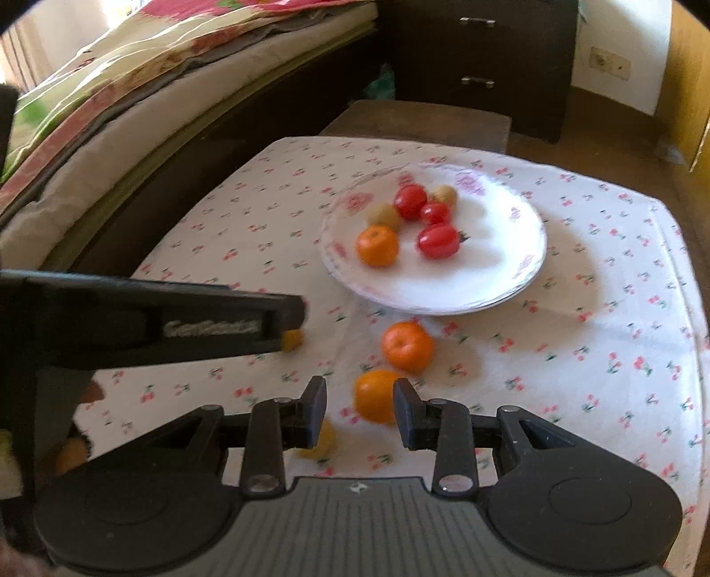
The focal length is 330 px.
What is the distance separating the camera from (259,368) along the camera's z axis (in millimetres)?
237

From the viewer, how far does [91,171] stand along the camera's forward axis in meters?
0.249

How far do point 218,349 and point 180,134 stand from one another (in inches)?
16.47

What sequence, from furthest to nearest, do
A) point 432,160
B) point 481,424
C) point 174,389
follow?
point 432,160 > point 174,389 > point 481,424

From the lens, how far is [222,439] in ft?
0.265

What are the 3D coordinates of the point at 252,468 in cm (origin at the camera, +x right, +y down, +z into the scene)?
(-2.2, 3.4, 6.2)

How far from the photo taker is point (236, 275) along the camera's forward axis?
11.49 inches

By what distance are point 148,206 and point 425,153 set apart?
1.140ft

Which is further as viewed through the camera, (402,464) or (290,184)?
(290,184)

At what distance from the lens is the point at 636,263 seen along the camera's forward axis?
235mm

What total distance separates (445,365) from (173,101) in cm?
43.2

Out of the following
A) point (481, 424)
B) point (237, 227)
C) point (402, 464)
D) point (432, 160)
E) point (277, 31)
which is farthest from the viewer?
point (277, 31)

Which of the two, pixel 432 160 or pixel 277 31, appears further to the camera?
pixel 277 31

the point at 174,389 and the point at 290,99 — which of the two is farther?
the point at 290,99

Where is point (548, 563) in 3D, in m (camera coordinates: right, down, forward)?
(0.029, 0.039, 0.033)

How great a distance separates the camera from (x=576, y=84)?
823mm

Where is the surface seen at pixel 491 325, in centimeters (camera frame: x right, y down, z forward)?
(9.8, 1.2, 22.9)

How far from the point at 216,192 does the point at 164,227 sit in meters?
0.081

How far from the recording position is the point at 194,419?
3.20 inches

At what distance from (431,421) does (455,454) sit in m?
0.030

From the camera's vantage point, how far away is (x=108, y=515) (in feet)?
0.122

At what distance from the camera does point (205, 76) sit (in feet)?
1.111

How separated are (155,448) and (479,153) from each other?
1.380ft
